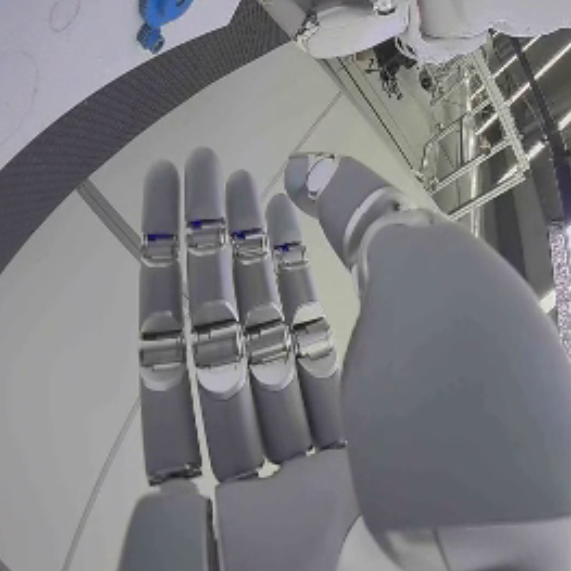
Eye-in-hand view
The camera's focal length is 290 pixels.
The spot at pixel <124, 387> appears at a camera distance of 1.128 m.
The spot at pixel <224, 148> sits 1.127 m from the camera.
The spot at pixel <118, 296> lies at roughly 1.115 m from the camera.
